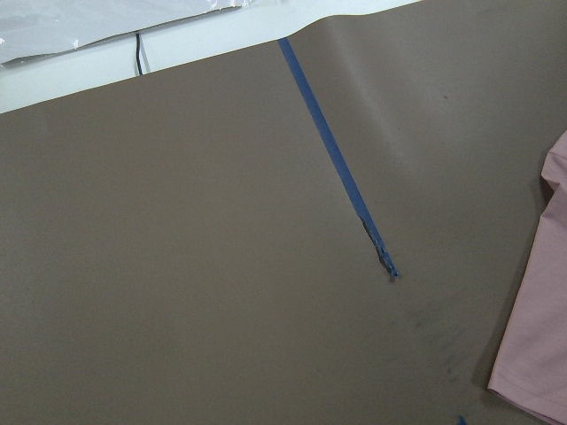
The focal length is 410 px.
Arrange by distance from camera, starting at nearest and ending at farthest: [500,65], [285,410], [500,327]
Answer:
[285,410], [500,327], [500,65]

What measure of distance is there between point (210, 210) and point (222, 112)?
3.76 inches

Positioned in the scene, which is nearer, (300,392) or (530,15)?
(300,392)

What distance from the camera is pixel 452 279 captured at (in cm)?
32.4

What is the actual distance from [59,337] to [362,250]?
23.8 centimetres

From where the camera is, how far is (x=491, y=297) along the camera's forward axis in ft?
1.05

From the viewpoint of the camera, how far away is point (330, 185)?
0.35m

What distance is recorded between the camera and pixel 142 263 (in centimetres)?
32.3

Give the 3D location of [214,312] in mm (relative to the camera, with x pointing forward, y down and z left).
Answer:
(311, 73, 52)

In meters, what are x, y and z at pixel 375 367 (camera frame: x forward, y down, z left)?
(0.299, 0.111, -0.066)

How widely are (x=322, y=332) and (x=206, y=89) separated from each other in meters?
0.24

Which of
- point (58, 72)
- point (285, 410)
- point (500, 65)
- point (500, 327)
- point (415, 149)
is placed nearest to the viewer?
point (285, 410)

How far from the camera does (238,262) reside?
1.067ft

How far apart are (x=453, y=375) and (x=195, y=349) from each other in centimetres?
18.8

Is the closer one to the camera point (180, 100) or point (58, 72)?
point (180, 100)

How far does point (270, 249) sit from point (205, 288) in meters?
0.06

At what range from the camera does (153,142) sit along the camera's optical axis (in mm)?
362

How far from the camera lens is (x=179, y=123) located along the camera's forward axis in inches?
14.57

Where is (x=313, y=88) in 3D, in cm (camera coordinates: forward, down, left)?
(38.7, -11.9, -2.7)

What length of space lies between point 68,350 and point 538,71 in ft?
1.58

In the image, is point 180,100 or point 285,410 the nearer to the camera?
point 285,410

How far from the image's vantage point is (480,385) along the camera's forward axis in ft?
0.97

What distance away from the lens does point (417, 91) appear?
0.39 metres
